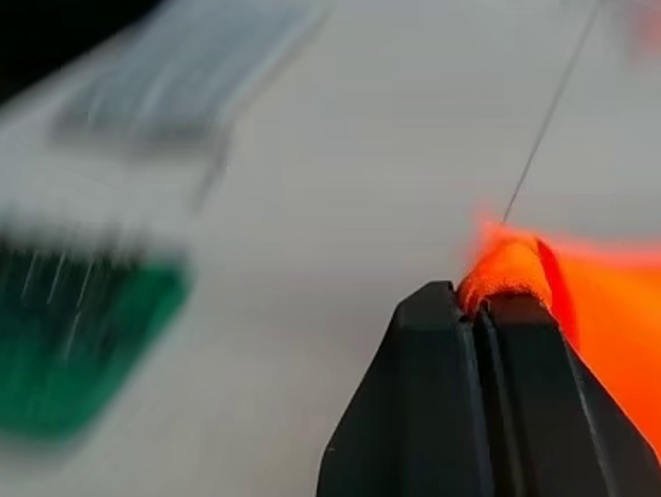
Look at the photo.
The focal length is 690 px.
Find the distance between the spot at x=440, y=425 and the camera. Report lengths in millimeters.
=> The camera is 62 millimeters from the spot at x=440, y=425.
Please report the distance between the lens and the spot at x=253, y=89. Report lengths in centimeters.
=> Roughly 44.8 centimeters from the viewpoint.
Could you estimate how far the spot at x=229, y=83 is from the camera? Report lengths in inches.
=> It's 17.7 inches away.
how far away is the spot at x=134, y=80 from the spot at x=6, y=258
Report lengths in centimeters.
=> Best guess: 18.5 centimeters.
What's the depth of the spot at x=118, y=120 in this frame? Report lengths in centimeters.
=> I'd say 44.9 centimeters.
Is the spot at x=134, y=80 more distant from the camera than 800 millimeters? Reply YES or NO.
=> NO.
